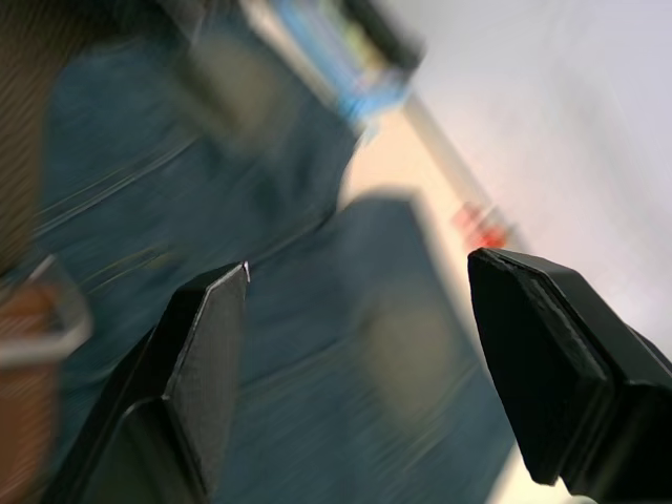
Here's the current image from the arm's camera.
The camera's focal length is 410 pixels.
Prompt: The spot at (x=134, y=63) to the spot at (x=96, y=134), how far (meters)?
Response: approximately 0.079 m

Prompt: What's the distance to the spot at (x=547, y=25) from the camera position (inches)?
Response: approximately 21.3 in

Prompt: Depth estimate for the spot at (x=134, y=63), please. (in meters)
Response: approximately 0.291 m

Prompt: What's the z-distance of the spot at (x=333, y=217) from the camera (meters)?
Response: approximately 0.350 m

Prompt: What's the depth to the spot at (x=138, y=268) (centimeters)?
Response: approximately 22.1 cm

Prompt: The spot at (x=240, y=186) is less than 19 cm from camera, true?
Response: nope

